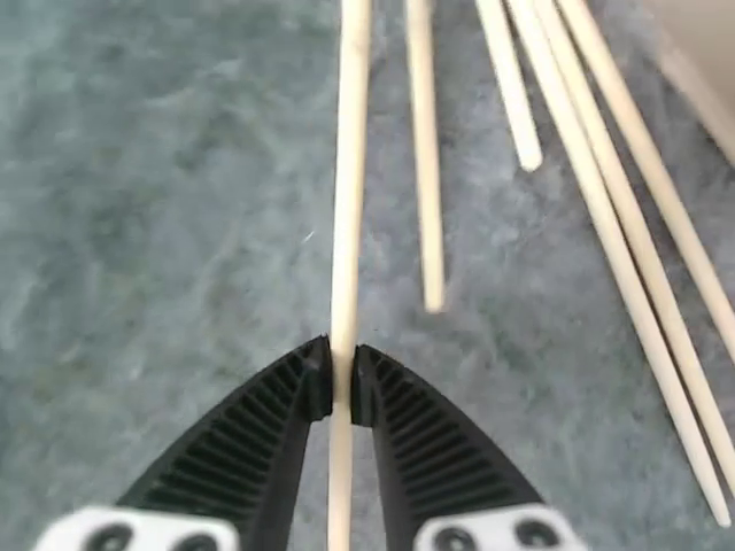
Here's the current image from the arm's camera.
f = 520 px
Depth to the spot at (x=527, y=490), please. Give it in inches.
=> Approximately 3.4 in
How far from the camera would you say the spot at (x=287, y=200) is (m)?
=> Approximately 0.142 m
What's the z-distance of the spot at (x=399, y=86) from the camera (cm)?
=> Approximately 13.7 cm
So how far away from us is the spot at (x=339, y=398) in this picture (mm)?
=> Approximately 134 mm
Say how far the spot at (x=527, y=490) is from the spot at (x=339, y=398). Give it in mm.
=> Approximately 59 mm
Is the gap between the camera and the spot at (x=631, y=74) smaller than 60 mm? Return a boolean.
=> False
